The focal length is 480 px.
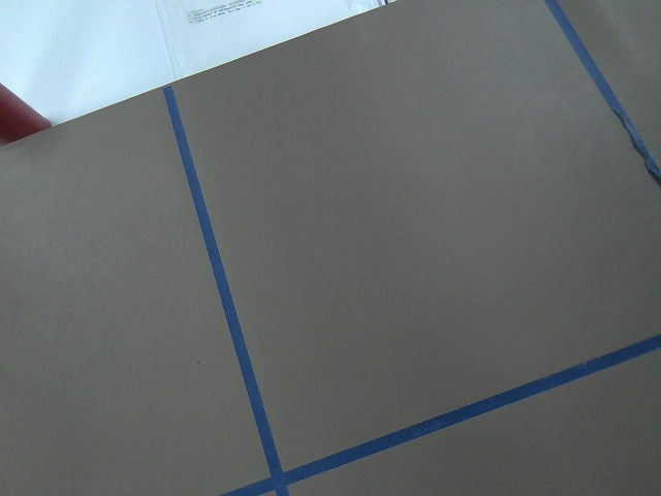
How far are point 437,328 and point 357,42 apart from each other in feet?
0.988

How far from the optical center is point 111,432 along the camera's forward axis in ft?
1.371

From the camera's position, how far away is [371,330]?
419 millimetres

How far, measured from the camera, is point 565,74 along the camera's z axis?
46.5cm

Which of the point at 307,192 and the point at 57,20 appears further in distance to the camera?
the point at 57,20

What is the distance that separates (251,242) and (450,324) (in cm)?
19.6

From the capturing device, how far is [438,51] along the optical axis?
48.6 cm

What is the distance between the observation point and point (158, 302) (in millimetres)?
445

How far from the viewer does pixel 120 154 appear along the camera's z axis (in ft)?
1.612

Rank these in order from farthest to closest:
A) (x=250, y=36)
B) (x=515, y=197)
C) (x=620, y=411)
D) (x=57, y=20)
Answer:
(x=57, y=20), (x=250, y=36), (x=515, y=197), (x=620, y=411)

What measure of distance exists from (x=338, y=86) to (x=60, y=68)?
0.417 meters

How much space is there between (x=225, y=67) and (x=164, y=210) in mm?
166

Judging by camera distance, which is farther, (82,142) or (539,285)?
(82,142)

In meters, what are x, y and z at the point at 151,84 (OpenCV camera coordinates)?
(-0.235, -0.218, 0.628)

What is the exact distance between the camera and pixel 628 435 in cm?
37.7

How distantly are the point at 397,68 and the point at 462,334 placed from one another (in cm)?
27.0

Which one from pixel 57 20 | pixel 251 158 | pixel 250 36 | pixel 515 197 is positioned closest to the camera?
pixel 515 197

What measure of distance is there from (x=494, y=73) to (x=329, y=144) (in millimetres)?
176

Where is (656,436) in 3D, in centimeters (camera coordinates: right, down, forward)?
(25.6, 14.6, 37.5)

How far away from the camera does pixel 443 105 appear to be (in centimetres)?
46.9

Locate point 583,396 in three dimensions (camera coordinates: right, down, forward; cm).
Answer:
(20.4, 11.8, 38.8)

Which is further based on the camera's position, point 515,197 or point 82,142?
point 82,142

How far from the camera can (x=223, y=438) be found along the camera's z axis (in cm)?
40.8
